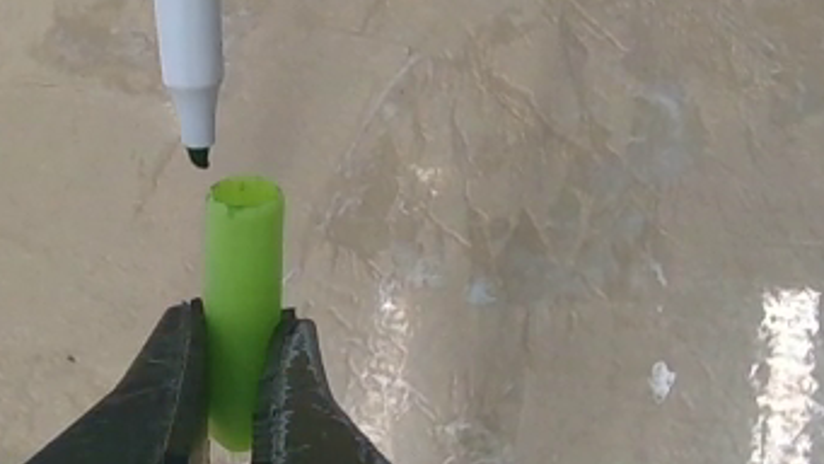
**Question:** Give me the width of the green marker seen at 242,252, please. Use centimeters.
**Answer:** 1.0 centimeters

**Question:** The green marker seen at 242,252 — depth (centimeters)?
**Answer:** 13.0 centimeters

